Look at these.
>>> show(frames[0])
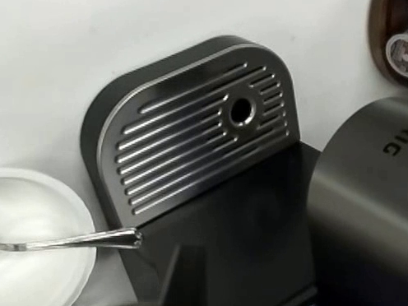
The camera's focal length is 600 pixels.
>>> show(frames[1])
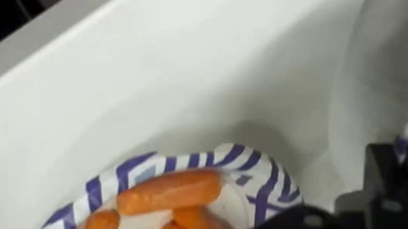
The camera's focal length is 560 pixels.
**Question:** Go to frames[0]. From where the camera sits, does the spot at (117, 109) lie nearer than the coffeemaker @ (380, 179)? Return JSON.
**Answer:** {"answer": false}

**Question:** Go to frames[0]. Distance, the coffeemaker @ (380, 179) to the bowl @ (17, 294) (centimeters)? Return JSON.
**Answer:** {"answer_cm": 31.4}

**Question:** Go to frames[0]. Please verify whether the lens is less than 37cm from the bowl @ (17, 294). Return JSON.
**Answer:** {"answer": false}

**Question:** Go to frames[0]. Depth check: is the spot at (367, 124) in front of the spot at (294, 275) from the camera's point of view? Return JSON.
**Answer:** {"answer": true}

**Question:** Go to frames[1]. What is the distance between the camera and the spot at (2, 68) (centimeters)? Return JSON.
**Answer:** {"answer_cm": 25.5}

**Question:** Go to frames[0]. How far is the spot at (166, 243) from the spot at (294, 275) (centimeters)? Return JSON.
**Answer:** {"answer_cm": 11.9}

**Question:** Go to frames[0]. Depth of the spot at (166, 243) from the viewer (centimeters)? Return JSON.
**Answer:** {"answer_cm": 50.5}

